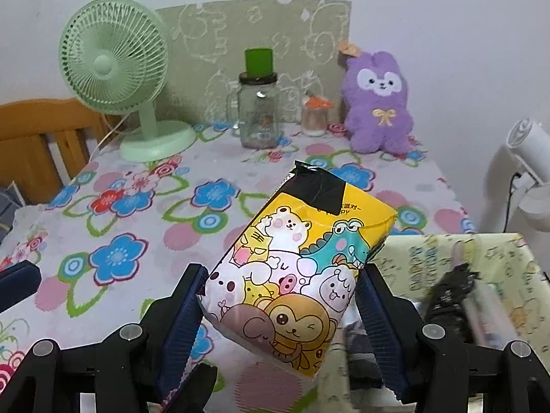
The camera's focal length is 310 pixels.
- If each had a box made to fit it snugly and you swapped their boxes, which would rattle around loosely, the cartoon-printed tissue pack at (280,291) or the purple plush toy at (378,122)? Format: JSON
- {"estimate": "the cartoon-printed tissue pack"}
- Could the robot's hand more easily wrap fully around the cartoon-printed tissue pack at (280,291) than around the purple plush toy at (378,122)? Format: JSON
- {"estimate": "yes"}
- Reading across the image the way English is read, which one comes earlier, the purple plush toy at (378,122) or the cartoon-printed tissue pack at (280,291)? Format: JSON
- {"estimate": "the cartoon-printed tissue pack"}
- If the robot grabbed the cartoon-printed tissue pack at (280,291) when it meant to grab the purple plush toy at (378,122), did it err to the right or left? Format: JSON
- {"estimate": "left"}
- If they were exactly equal in size, which would fill less of the frame: the cartoon-printed tissue pack at (280,291) or the purple plush toy at (378,122)? Format: JSON
- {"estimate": "the purple plush toy"}
